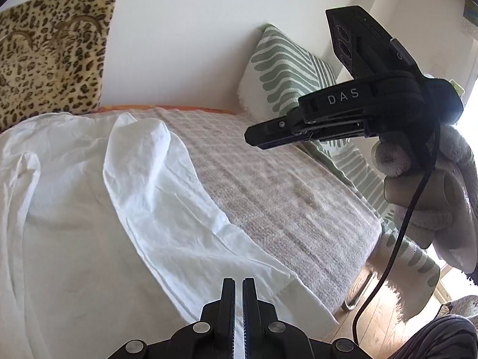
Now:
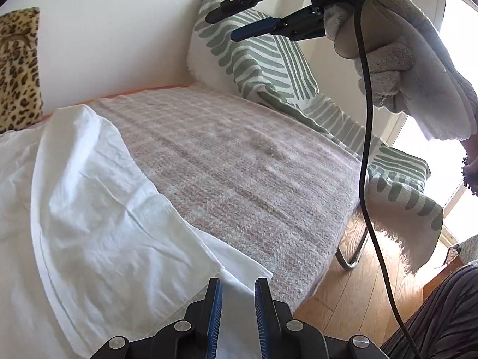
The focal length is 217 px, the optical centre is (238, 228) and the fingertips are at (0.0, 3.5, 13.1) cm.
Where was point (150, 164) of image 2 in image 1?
[218, 193]
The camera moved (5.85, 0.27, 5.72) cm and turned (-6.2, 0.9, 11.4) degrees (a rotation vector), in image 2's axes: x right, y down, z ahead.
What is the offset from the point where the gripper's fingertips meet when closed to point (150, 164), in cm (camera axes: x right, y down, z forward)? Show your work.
Same point in image 1: (218, 193)
Lens distortion: too large to triangulate
Estimated depth ≈ 23.6 cm
Right of the camera ≈ -10.4 cm
Down from the camera ≈ -7.6 cm
From the fingertips = (right, down, depth) - fingertips = (-10.4, -7.6, 23.6) - (0.0, 3.5, 13.1) = (-10.4, -11.1, 10.5) cm
Between the fingers? no
